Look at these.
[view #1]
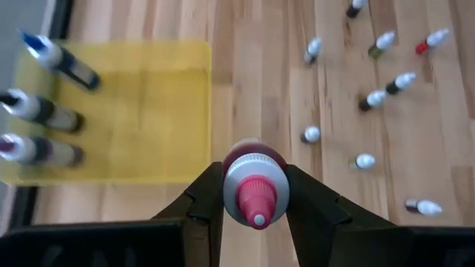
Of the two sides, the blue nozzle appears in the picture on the left.
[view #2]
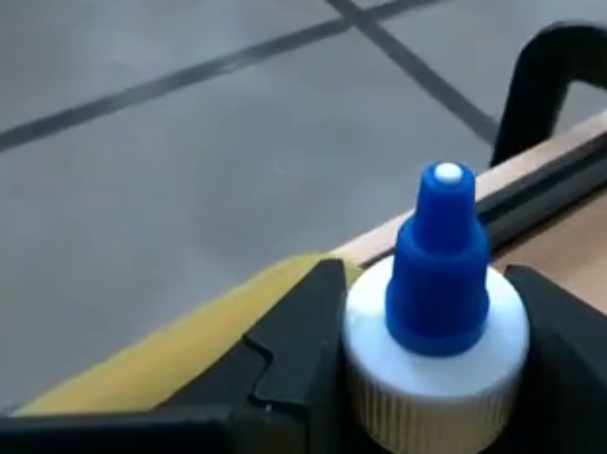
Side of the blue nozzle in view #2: right.
